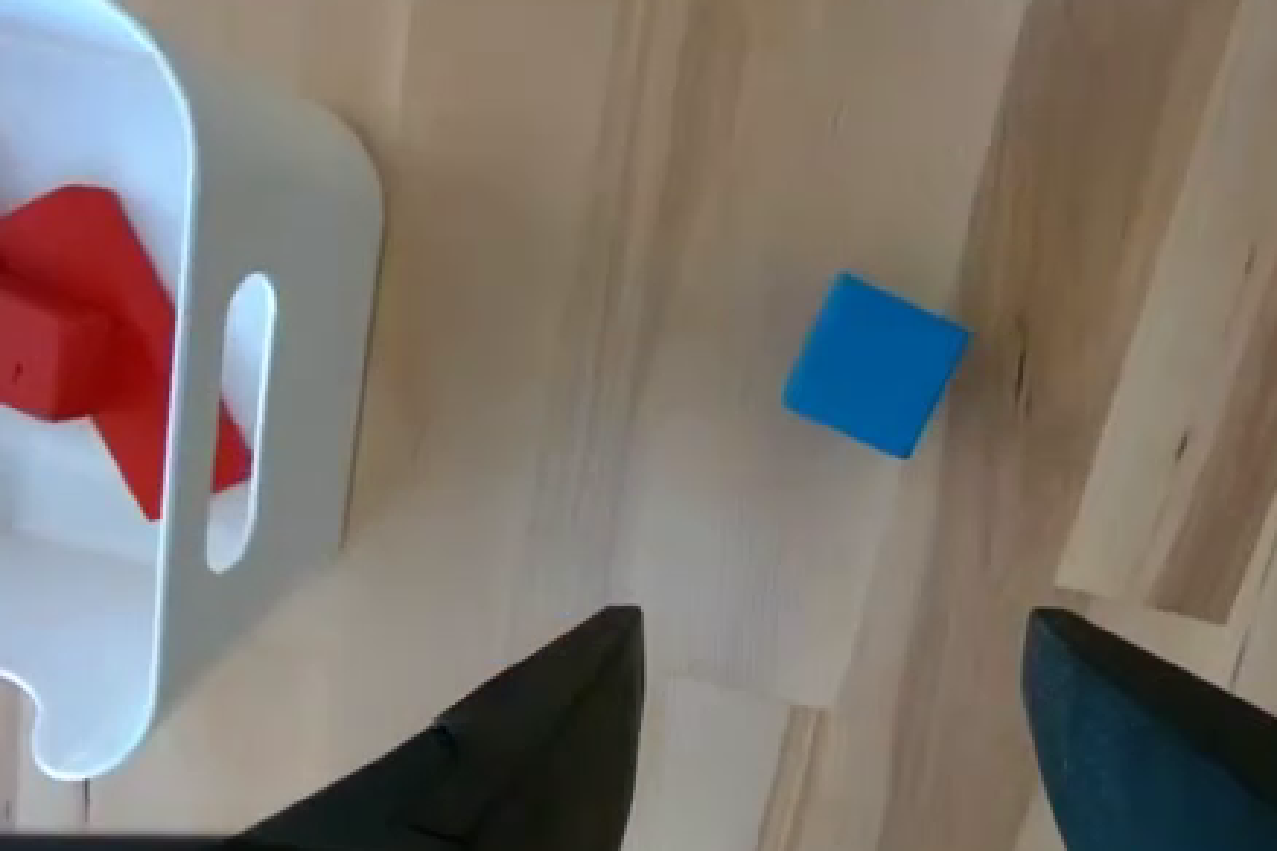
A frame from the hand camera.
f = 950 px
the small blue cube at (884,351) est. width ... 1.2 inches
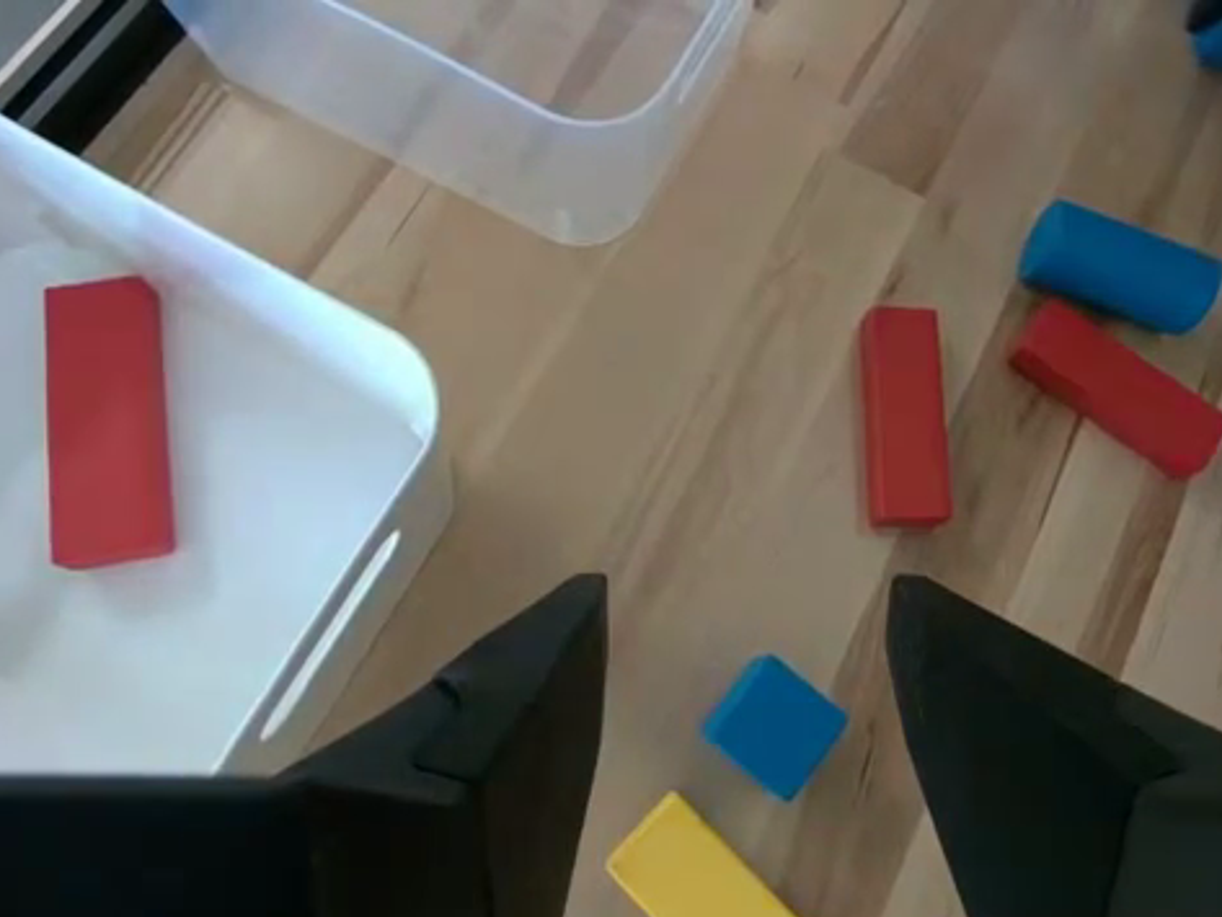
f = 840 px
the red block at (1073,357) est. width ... 1.1 inches
